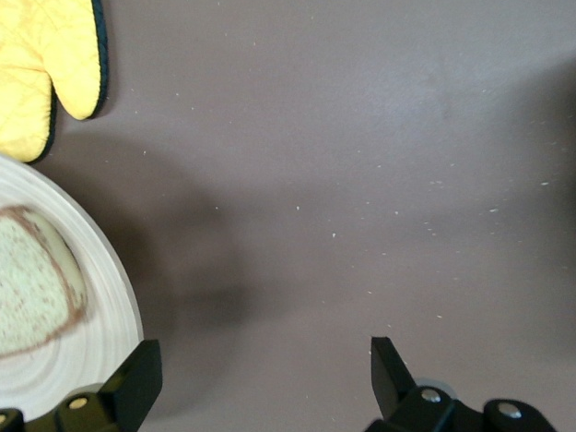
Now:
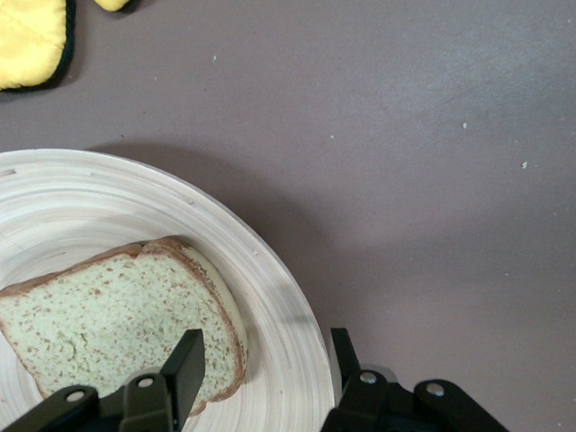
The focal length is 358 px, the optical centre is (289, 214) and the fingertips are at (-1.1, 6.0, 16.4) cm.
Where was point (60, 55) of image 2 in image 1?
[44, 144]
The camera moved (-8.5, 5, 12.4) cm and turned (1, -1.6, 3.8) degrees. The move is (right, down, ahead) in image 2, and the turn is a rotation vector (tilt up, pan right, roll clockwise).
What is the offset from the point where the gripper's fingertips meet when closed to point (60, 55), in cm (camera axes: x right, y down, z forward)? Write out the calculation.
Match in image 1: (44, 144)
Lens distortion: small
Corrected for the turn = (44, 144) rotated by (-1, 1.6, -3.8) degrees = (55, 167)
Parallax in y = 167 - 55 = 112 px
Pixels from centre = 167 - 214 = -47 px
Depth = (focal length × move down - pixels from centre × move ahead) / parallax = (358 × 5 - (-47) × 12.4) / 112 = (1790 - (-582.8)) / 112 = 2372.8 / 112 = 21.2 cm
Right of the camera ≈ -13.8 cm
Down from the camera ≈ -9.5 cm
From the fingertips = (right, down, depth) - fingertips = (-13.8, -9.5, 21.2) - (-1.1, 6.0, 16.4) = (-12.7, -15.5, 4.8) cm
Would the fingertips close on that exact spot? no
